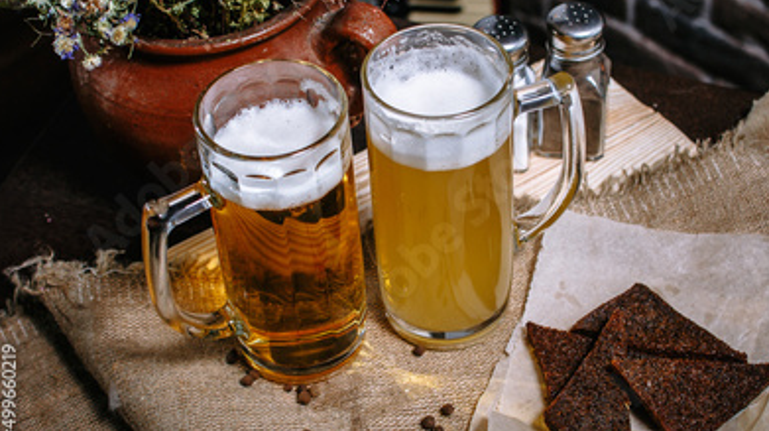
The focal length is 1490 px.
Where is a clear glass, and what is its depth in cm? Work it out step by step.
Location: (453, 178)
Edges: (445, 347), (461, 28)
Span in the image = √((461 - 445)² + (347 - 28)²) = 319 px
Actual span ≈ 16.7 cm
Distance from the camera = focal length × actual span / span in the image = 1490 × 16.7 / 319 = 78.0 cm
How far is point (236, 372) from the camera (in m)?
0.834
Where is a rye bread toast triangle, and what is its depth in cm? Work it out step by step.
Location: (653, 327)
Edges: (592, 309), (746, 355)
Span in the image = √((746 - 592)² + (355 - 309)²) = 161 px
Actual span ≈ 8.8 cm
Distance from the camera = focal length × actual span / span in the image = 1490 × 8.8 / 161 = 81.4 cm
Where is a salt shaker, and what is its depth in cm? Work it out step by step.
Location: (585, 69)
Edges: (579, 2), (589, 160)
Span in the image = √((589 - 579)² + (160 - 2)²) = 158 px
Actual span ≈ 9.7 cm
Distance from the camera = focal length × actual span / span in the image = 1490 × 9.7 / 158 = 91.5 cm
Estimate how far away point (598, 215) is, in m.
0.915
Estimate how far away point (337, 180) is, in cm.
75.5
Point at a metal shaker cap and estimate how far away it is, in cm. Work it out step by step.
Location: (508, 36)
Edges: (482, 18), (528, 54)
Span in the image = √((528 - 482)² + (54 - 18)²) = 58 px
Actual span ≈ 3.6 cm
Distance from the camera = focal length × actual span / span in the image = 1490 × 3.6 / 58 = 92.5 cm
